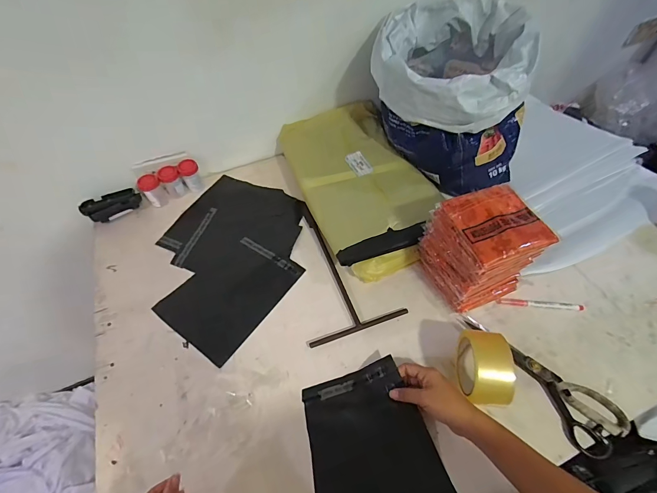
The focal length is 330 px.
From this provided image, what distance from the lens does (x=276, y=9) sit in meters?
0.65

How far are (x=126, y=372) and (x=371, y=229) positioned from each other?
0.49 m

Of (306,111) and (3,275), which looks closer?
(306,111)

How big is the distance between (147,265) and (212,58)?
1.465 ft

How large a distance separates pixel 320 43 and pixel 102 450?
81.8cm

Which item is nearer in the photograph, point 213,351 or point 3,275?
point 213,351

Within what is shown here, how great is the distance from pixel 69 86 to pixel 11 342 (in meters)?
1.07

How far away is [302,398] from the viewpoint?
514 millimetres

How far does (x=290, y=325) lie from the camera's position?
1.913 ft

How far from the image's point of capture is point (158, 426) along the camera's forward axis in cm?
49.5

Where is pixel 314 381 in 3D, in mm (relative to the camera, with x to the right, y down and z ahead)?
(-23, 216, 528)

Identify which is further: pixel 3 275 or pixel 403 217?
pixel 3 275

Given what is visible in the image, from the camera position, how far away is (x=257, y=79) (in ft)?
2.34

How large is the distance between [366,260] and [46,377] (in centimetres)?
141.7

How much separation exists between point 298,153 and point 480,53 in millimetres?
440

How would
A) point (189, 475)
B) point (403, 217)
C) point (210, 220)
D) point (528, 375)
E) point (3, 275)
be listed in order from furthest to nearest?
1. point (3, 275)
2. point (210, 220)
3. point (403, 217)
4. point (528, 375)
5. point (189, 475)

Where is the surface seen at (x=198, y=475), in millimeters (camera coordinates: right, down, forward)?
(-177, 313, 451)

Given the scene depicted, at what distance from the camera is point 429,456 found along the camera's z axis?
0.46 meters

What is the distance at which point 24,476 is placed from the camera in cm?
107.3

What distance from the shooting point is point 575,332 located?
0.56 metres

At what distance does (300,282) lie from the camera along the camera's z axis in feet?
2.08

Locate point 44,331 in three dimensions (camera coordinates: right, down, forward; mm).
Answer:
(-1058, 315, 1232)

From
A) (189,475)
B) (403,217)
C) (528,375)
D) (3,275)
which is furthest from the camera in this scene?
(3,275)
